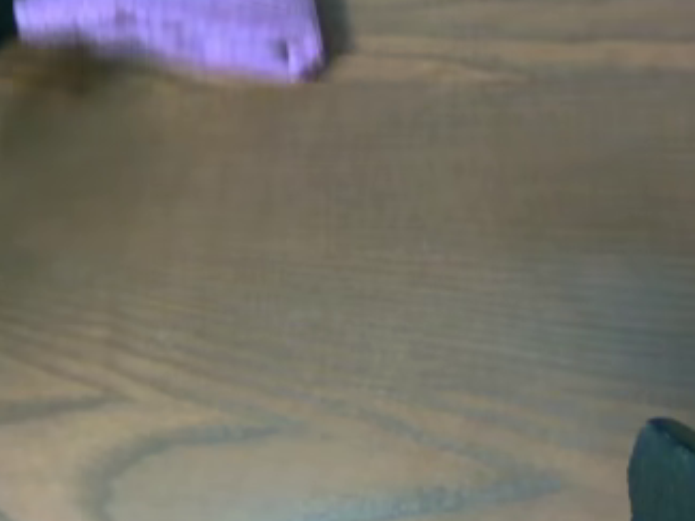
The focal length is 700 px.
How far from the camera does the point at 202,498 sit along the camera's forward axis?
0.969 feet

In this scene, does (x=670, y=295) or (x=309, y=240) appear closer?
(x=670, y=295)

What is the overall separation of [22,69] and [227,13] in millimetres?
194

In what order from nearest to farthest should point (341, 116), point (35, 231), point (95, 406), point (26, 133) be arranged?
point (95, 406), point (341, 116), point (35, 231), point (26, 133)

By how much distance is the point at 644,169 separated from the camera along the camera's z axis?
29.7 centimetres

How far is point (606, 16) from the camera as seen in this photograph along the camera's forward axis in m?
0.333

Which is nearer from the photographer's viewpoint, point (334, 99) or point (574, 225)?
point (574, 225)

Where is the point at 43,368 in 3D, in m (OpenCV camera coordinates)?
(-0.157, 0.056, 0.348)

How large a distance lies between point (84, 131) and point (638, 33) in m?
0.308

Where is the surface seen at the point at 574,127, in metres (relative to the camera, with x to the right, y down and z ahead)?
(0.099, -0.059, 0.314)

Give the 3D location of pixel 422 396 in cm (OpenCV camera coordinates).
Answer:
(2.9, 5.4, 28.6)

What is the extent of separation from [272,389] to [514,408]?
101 mm

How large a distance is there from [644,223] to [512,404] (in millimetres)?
91

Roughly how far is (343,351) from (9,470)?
177 millimetres

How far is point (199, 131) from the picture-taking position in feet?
1.251

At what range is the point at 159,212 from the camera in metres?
0.367

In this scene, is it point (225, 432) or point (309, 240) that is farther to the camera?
point (309, 240)

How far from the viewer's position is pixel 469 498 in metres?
0.266

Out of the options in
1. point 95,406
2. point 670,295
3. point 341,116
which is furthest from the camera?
point 341,116

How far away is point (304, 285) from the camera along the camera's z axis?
0.323 meters

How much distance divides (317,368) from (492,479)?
0.275ft

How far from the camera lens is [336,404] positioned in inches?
11.61

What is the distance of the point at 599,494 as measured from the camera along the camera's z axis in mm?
254
